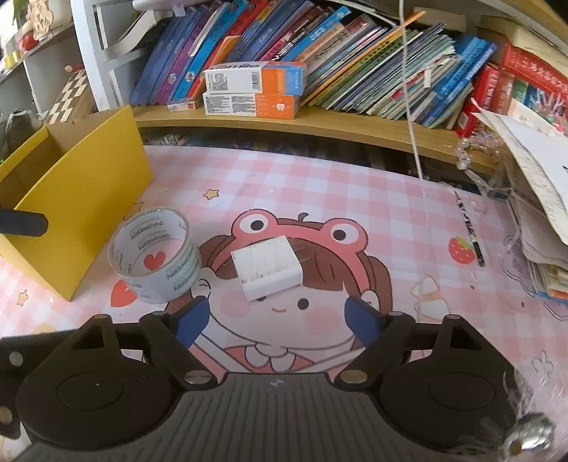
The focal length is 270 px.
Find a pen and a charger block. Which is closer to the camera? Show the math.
Pen: at (469, 227), depth ≈ 26.2 cm
Charger block: at (267, 267), depth ≈ 21.2 cm
Comparison: 21.2 < 26.2
Closer to the camera: charger block
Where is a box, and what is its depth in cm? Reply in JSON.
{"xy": [82, 199], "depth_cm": 22.5}
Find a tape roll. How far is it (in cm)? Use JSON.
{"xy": [156, 254], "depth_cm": 25.8}
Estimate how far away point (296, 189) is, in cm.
31.6
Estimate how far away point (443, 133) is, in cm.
34.8
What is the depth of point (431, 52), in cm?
26.1
